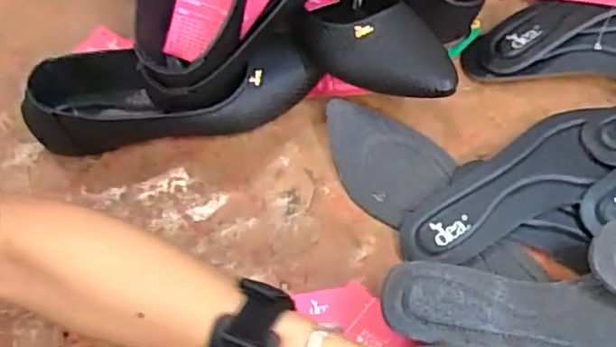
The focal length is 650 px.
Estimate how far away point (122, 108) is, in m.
0.52
